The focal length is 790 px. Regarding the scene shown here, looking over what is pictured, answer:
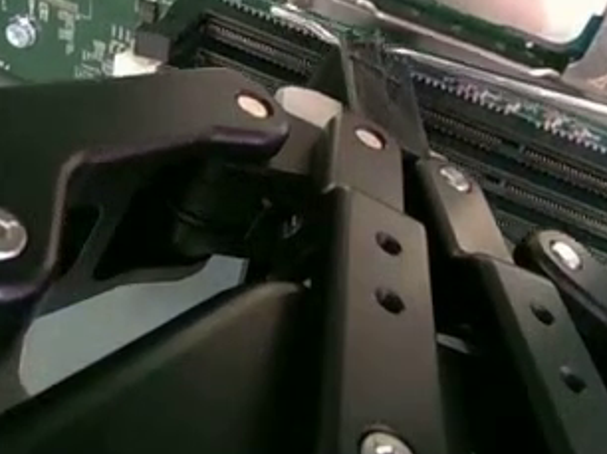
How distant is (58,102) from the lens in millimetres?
93

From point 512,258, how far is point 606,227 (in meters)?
0.049

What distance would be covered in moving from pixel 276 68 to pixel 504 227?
0.060m

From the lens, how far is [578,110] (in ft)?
0.488

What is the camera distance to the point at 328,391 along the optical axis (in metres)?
0.071

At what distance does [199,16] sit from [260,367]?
9.7cm

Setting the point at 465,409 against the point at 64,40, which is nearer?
the point at 465,409

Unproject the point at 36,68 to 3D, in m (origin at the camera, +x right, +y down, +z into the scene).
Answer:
(-0.068, -0.040, 0.196)

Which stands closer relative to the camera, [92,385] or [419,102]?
[92,385]

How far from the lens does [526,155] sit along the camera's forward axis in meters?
0.158

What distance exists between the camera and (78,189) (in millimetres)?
89

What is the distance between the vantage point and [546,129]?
0.156m

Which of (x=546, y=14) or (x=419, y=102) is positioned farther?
(x=419, y=102)

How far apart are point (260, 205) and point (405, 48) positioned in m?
0.057

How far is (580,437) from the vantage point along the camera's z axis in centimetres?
8.0

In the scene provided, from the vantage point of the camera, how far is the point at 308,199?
111 mm

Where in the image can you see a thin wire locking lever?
(520, 86)

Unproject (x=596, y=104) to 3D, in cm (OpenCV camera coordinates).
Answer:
(5.5, -2.3, 14.6)
